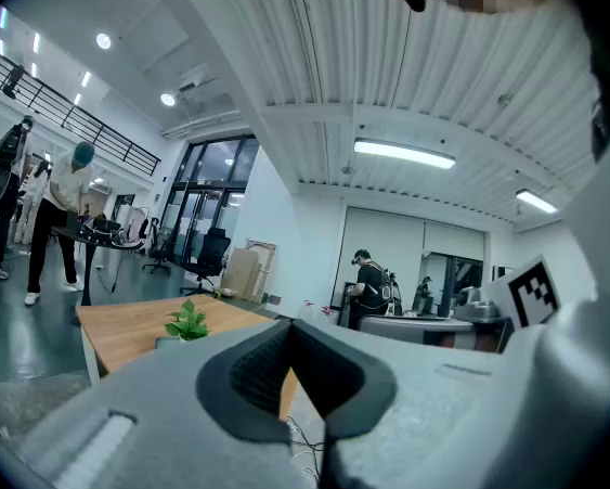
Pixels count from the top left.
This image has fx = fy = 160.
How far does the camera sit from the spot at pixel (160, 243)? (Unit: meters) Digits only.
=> 3.26
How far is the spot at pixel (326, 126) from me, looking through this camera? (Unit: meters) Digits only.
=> 1.79
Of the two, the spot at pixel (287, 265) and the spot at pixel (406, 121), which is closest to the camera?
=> spot at pixel (406, 121)
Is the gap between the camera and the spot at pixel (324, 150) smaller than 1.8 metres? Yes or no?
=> No.
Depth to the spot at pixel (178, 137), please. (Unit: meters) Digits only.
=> 4.49
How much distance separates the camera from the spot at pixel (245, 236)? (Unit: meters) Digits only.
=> 3.53
